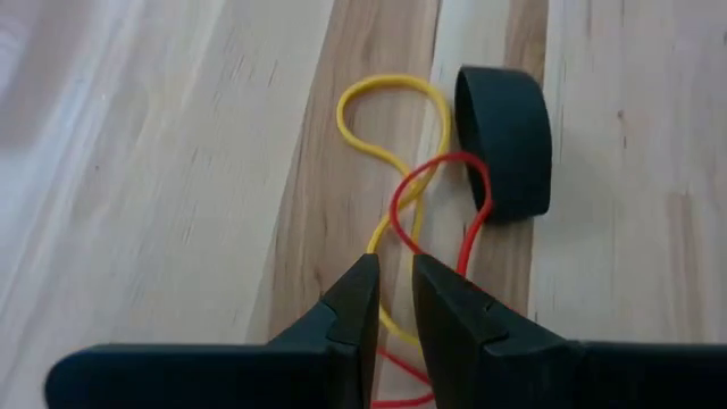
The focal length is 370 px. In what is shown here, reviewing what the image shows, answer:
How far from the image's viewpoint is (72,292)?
0.117 metres

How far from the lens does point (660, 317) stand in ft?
0.396

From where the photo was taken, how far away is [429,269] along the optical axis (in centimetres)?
9.2

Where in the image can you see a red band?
(440, 159)

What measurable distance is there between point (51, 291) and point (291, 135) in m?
0.093

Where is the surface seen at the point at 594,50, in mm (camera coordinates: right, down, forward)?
(92, -63, 147)

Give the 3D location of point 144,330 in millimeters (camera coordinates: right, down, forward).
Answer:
(-70, 39, 115)

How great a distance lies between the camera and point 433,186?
0.130m

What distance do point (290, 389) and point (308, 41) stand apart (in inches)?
5.40

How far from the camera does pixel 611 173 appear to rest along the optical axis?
0.133m

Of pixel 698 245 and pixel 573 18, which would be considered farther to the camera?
pixel 573 18

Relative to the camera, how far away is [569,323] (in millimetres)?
119

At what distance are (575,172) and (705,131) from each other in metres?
0.056

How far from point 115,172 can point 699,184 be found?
21.0 centimetres

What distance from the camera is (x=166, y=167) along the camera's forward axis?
0.129m

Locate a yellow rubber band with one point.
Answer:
(381, 78)

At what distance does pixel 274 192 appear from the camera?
0.128 m

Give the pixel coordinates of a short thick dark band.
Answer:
[507, 143]
